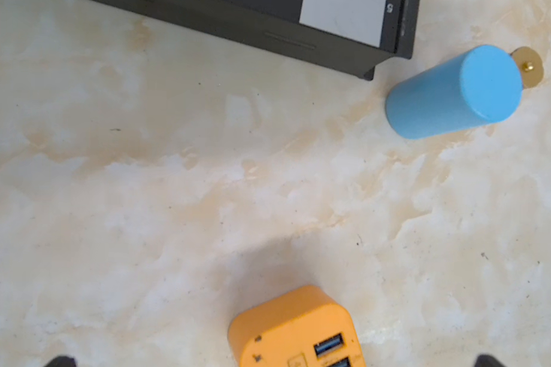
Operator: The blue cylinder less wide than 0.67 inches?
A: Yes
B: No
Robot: B
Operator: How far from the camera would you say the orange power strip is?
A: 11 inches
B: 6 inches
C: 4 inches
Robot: B
